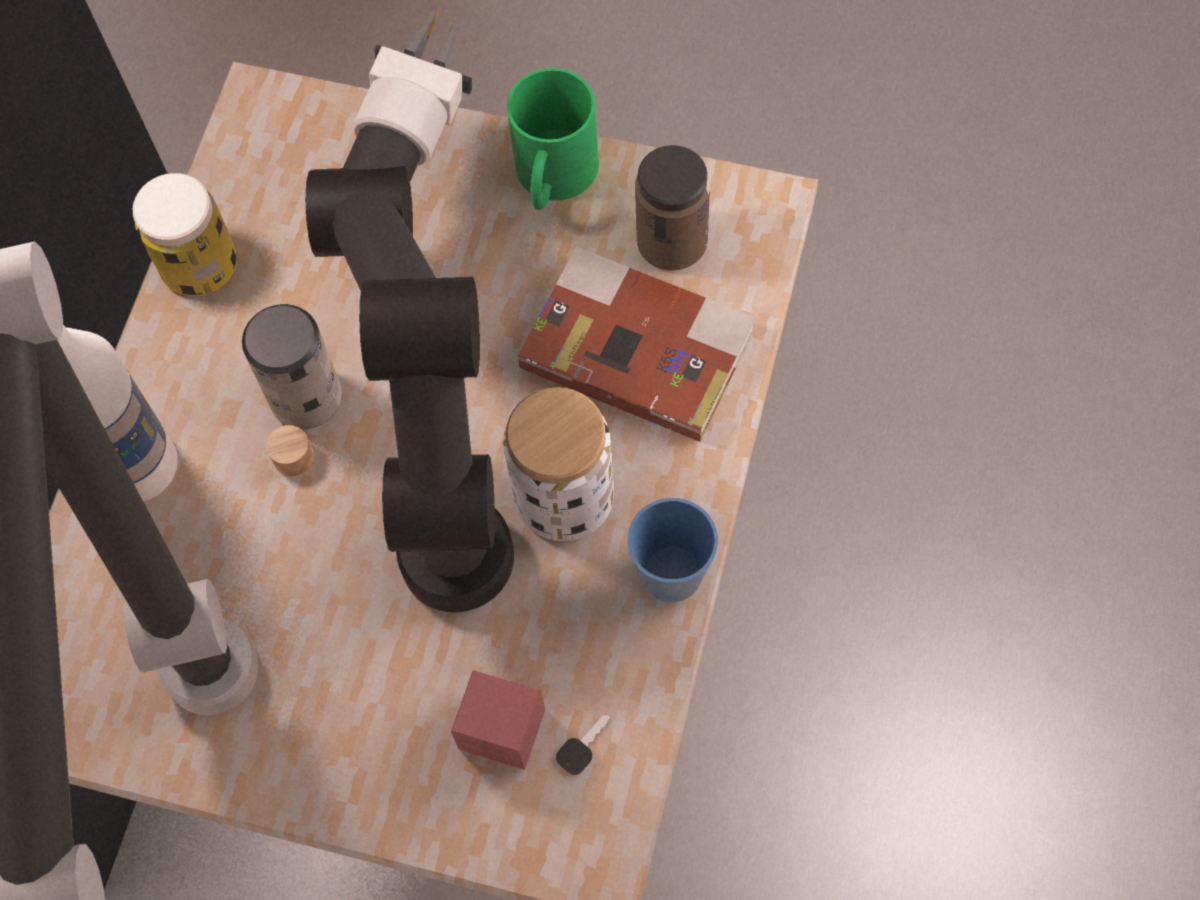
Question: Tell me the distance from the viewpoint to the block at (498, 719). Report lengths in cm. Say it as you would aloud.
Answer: one hundred forty-three centimetres

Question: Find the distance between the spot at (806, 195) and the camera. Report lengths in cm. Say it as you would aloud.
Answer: one hundred sixty-nine centimetres

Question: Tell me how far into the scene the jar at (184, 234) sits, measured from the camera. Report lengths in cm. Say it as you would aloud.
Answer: one hundred fifty-seven centimetres

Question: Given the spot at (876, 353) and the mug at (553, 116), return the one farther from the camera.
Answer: the spot at (876, 353)

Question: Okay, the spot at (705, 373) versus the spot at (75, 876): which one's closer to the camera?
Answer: the spot at (75, 876)

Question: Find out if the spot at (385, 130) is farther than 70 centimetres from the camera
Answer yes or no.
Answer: yes

